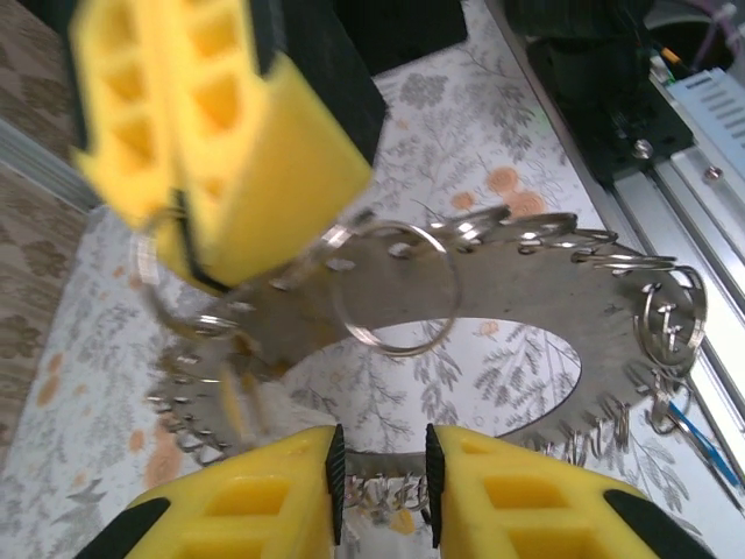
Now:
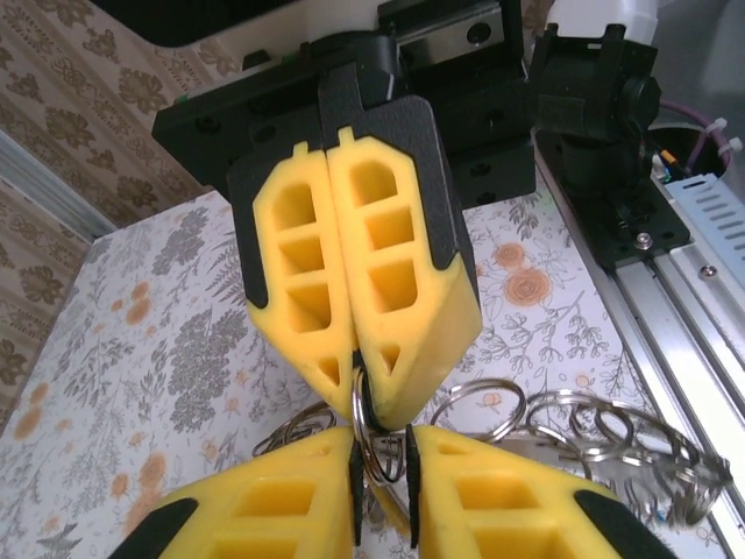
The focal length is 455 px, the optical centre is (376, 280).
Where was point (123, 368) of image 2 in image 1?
[130, 331]
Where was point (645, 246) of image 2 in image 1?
[644, 154]
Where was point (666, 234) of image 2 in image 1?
[667, 139]
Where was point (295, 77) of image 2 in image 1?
moved
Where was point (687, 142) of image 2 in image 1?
[695, 39]
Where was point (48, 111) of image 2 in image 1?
[22, 80]
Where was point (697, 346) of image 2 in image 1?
[701, 254]
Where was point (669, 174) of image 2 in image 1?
[672, 75]
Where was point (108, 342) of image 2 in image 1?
[114, 308]
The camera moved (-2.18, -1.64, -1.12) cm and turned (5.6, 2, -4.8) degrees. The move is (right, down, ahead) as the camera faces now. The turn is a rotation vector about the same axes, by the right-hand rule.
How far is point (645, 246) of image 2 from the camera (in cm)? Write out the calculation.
Match in image 1: (644, 154)
Lens distortion: small
Corrected for the turn = (644, 154) rotated by (-5.6, -2, 4.8) degrees = (626, 224)
Parallax in y = 224 − 246 = -22 px
Pixels from centre = 224 − 280 = -56 px
Depth = (focal length × move down − pixels from centre × move ahead) / parallax = (455 × (-1.64) − (-56) × (-1.12)) / (-22) = (-746.2 − 62.72) / (-22) = -808.92 / (-22) = 36.8 cm
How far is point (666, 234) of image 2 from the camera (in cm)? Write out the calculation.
Match in image 1: (667, 139)
Lens distortion: small
Corrected for the turn = (667, 139) rotated by (-5.6, -2, 4.8) degrees = (647, 212)
Parallax in y = 212 − 234 = -22 px
Pixels from centre = 212 − 280 = -68 px
Depth = (focal length × move down − pixels from centre × move ahead) / parallax = (455 × (-1.64) − (-68) × (-1.12)) / (-22) = (-746.2 − 76.16) / (-22) = -822.36 / (-22) = 37.4 cm
